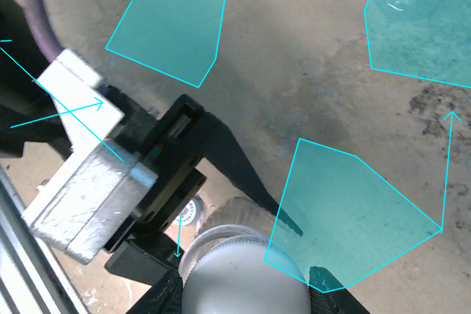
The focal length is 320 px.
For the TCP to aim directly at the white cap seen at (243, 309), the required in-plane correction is 0.1 cm to the left and 0.0 cm down.
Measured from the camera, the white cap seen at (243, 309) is 8.8 cm away.
